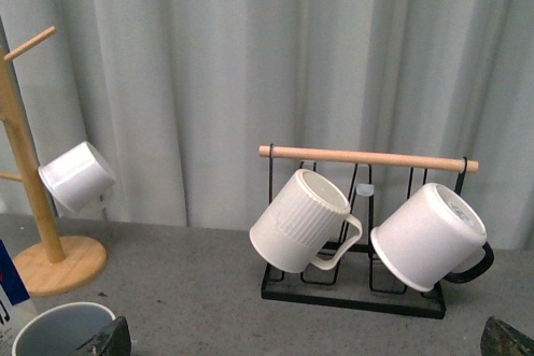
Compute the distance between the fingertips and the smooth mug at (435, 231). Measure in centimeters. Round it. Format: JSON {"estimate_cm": 37}
